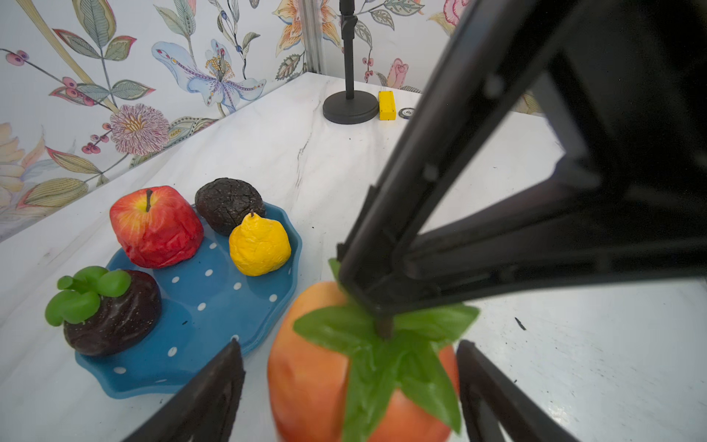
Which way should the camera pan to push the blue dotted fruit bowl at [219, 306] further from the centre of the view, right or left?
right
To come at the lemon from its side facing the gripper, should you approach it from its right or left, in the camera's view?
right
If this photo were flipped top-to-bottom, on which side of centre would the blue dotted fruit bowl at [219, 306] be: left or right?
left
